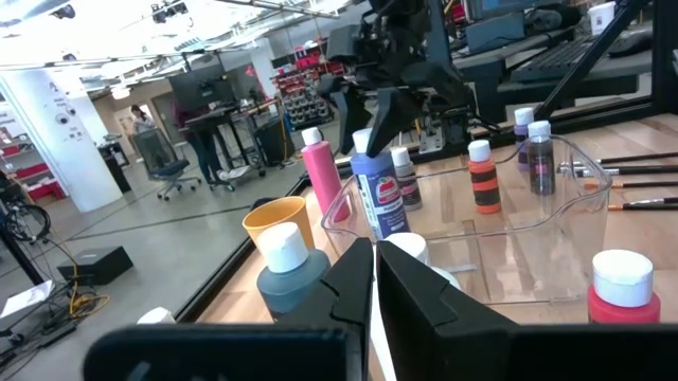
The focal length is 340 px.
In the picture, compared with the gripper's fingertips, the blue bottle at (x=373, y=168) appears higher.
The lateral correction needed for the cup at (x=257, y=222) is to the left.
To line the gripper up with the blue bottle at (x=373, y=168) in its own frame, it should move 22 mm to the right and 45 mm down.
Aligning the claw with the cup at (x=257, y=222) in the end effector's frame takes 119 mm to the left and 129 mm down.
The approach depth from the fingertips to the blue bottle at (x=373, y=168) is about 258 mm.
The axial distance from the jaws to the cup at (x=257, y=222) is 304 mm.
